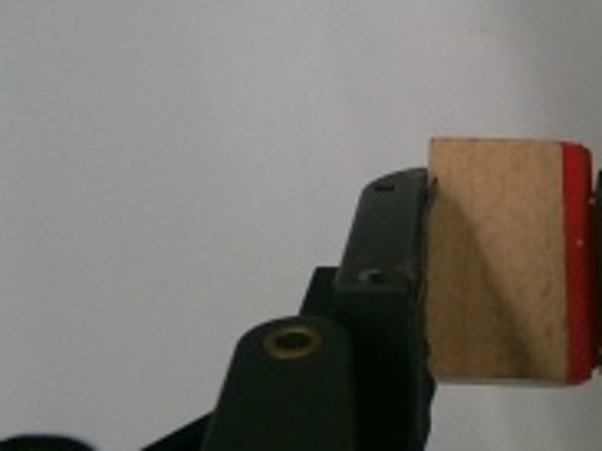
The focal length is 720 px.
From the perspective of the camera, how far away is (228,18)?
0.206 metres

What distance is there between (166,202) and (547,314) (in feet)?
0.423

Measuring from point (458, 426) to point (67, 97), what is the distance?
0.448 feet

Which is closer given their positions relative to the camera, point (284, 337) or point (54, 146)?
point (284, 337)

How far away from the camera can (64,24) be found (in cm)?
21.6

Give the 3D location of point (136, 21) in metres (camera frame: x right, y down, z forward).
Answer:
(-0.046, -0.058, 0.212)

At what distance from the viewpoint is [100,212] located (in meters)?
0.198

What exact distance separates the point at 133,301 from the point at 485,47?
112 millimetres

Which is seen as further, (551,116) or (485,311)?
(551,116)

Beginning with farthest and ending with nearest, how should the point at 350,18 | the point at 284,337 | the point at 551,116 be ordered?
1. the point at 350,18
2. the point at 551,116
3. the point at 284,337

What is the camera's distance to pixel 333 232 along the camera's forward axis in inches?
7.21

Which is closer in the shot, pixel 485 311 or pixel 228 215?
pixel 485 311

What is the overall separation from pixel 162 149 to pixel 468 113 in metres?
0.082

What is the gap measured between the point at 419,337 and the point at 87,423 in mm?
131

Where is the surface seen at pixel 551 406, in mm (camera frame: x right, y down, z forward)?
(57, 42, 160)

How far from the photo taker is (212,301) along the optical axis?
0.186 metres

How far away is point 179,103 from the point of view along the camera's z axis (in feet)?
0.663

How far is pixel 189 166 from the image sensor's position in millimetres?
197

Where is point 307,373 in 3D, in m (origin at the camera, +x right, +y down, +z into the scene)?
(0.001, 0.013, 0.067)

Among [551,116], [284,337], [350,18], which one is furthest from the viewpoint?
[350,18]

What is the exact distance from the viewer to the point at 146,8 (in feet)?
0.697

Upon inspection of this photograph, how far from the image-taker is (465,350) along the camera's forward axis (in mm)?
87

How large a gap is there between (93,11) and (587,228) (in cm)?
17.2
